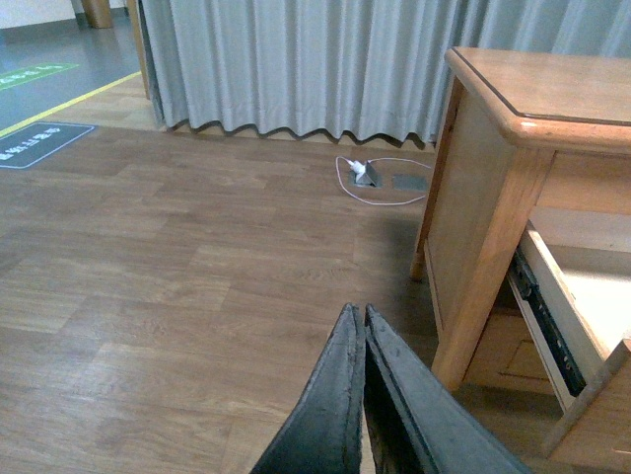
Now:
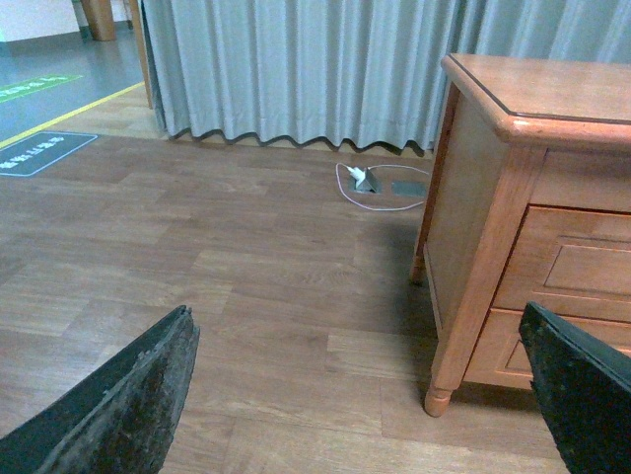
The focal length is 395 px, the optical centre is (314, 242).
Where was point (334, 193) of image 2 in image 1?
[334, 186]
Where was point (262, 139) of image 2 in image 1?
[261, 131]
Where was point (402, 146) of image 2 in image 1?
[403, 139]
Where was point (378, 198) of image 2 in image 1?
[378, 193]
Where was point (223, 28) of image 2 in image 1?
[221, 17]
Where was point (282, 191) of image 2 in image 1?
[281, 184]
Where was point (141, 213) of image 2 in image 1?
[138, 207]
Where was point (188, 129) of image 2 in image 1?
[187, 121]
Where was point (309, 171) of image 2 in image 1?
[308, 164]
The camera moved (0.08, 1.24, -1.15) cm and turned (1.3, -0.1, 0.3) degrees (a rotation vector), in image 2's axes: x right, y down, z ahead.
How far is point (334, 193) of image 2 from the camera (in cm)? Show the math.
Match in image 1: (334, 186)
Lens distortion: small
Without the rotation = (334, 186) rotated by (-1.3, 0.1, -0.3) degrees = (334, 195)
Shift in y = 195 - 193 = 2 px, too small to triangulate
Depth by eye ≈ 137.7 cm
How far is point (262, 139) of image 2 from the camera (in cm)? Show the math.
Match in image 1: (261, 131)
Lens distortion: small
Without the rotation = (261, 131) rotated by (-1.3, 0.1, -0.3) degrees = (261, 141)
Shift in y = 141 - 139 = 2 px, too small to triangulate
Depth by eye ≈ 169.6 cm
